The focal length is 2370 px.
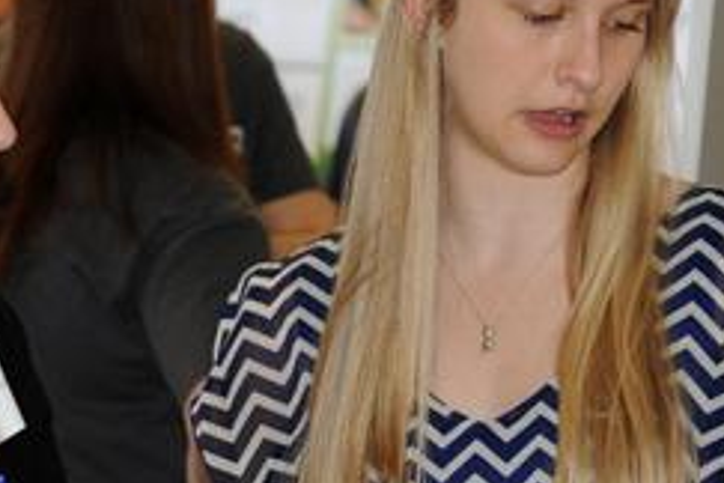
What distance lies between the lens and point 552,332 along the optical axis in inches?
80.2

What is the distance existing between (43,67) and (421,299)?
0.92 m

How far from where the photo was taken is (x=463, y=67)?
6.76ft

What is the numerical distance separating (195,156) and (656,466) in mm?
1014

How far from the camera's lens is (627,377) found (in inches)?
77.0

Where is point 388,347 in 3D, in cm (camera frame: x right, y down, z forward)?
(2, 9, 203)

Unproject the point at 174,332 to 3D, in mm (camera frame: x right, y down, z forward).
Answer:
(-208, 101, 2620)

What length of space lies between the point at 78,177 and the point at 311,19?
3912 mm

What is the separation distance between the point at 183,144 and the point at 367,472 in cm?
88

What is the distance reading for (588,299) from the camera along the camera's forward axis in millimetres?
2005

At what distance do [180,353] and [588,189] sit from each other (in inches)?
26.5

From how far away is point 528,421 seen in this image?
6.52ft

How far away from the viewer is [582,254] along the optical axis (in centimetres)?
205

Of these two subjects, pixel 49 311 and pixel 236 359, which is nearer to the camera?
pixel 236 359

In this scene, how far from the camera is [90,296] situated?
2.72 metres

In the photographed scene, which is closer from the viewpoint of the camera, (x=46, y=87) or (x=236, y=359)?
(x=236, y=359)

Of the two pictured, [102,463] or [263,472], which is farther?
[102,463]

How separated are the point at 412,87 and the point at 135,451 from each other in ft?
2.62

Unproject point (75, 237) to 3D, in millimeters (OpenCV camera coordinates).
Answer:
(-331, -5, 2728)

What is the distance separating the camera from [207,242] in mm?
2686

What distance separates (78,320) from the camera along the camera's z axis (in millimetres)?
2725
